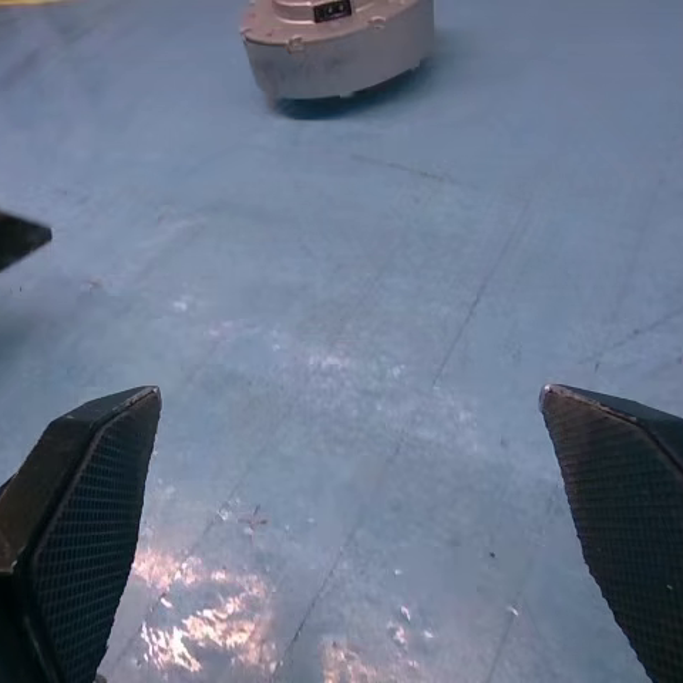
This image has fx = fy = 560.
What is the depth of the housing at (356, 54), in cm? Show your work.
True size ≈ 8.9 cm
Endpoints: (246, 54), (431, 54)
Apparent size = 431 − 246 = 185 px
Distance from the camera = focal length × true size / apparent size = 560 × 8.9 / 185 = 26.9 cm
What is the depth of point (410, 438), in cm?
14.9
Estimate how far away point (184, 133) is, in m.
0.30
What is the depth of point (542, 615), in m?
0.12
